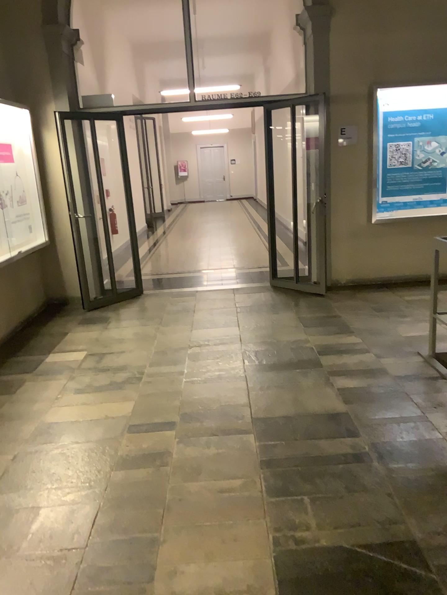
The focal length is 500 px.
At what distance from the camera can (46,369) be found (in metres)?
3.98

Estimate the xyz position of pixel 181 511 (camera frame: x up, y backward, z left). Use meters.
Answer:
(-0.99, -2.22, 0.18)

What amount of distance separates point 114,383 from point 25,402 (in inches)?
24.0

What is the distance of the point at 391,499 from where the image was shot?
2215 mm

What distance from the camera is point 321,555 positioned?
1930 millimetres

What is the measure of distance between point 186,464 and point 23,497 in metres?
0.80

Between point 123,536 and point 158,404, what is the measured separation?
120 cm

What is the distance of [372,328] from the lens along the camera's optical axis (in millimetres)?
4449

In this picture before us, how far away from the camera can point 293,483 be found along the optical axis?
7.77 feet

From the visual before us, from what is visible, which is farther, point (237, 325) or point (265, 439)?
point (237, 325)

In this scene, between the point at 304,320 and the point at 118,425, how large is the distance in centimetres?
228

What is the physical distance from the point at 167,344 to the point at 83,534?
2.33 meters

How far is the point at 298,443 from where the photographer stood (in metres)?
2.70

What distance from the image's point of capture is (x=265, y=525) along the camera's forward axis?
211cm

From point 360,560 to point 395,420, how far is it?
3.66 feet

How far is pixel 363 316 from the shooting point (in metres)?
4.77

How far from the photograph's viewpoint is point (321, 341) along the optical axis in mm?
4188

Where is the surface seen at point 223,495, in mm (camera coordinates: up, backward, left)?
(-957, -2318, -5)

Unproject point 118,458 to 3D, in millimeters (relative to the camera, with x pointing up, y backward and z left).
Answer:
(-905, -2682, 562)
